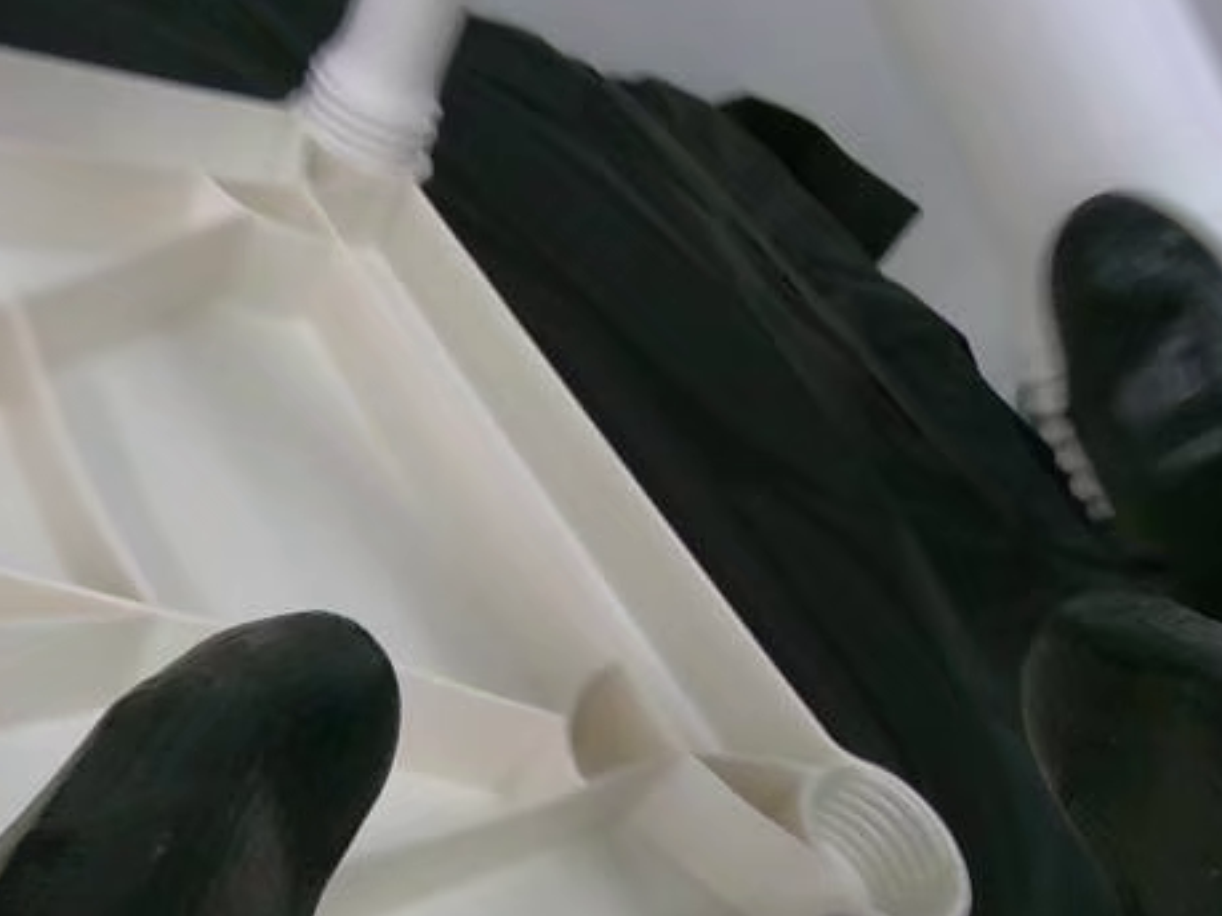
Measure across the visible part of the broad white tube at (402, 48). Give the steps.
Actual size ≈ 3.8 cm
Opposite edges: (339, 31), (447, 61)
Size in the image = √((447 - 339)² + (61 - 31)²) = 112 px
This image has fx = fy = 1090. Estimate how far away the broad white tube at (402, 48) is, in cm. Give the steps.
Depth = focal length × actual size / size in the image = 1090 × 3.8 / 112 = 37.0 cm
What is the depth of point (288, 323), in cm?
35.6
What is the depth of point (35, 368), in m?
0.280
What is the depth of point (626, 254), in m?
0.563
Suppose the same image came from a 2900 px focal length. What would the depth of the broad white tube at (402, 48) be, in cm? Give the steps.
Depth = focal length × actual size / size in the image = 2900 × 3.8 / 112 = 98.4 cm
